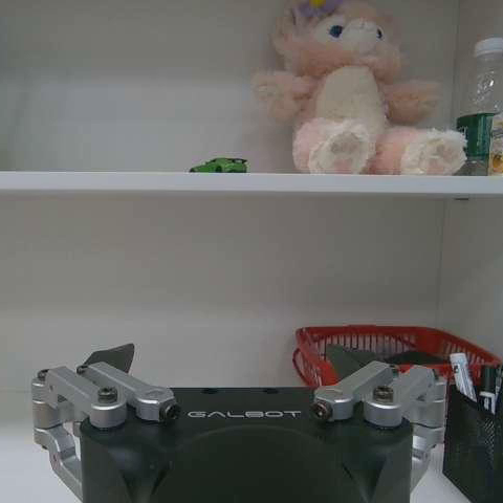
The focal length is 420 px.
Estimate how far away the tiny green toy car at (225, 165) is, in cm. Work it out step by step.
True size: about 5.6 cm
Edges: (201, 165), (246, 166)
Apparent size = sqrt((246 - 201)^2 + (166 - 165)^2) = 45 px
Distance = focal length * true size / apparent size = 420 * 5.6 / 45 = 52.3 cm
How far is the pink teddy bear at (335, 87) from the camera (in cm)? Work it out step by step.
True size: about 24.6 cm
Edges: (255, 87), (437, 87)
Apparent size = 437 - 255 = 182 px
Distance = focal length * true size / apparent size = 420 * 24.6 / 182 = 56.8 cm
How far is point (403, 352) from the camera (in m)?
0.687
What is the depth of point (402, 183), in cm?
43.2
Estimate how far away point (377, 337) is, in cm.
68.9
